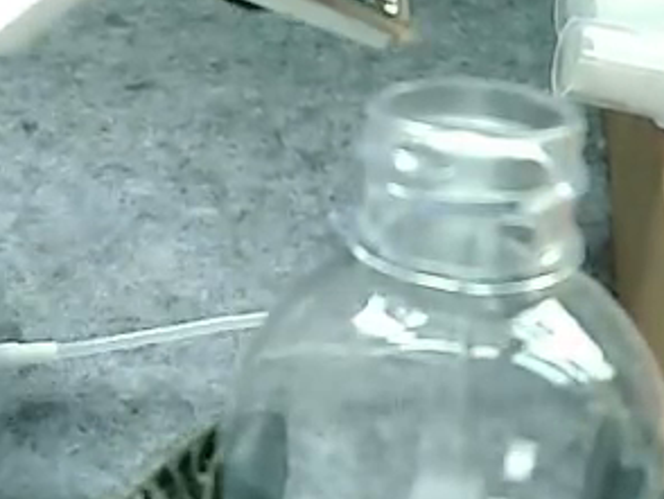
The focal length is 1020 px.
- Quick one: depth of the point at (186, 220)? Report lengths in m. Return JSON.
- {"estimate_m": 0.250}
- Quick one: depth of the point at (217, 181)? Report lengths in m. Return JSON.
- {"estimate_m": 0.260}
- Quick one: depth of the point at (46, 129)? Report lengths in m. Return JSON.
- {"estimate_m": 0.265}
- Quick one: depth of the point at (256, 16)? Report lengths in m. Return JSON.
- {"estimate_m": 0.303}
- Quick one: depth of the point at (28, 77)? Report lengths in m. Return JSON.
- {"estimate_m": 0.277}
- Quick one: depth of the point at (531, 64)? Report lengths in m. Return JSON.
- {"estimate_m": 0.302}
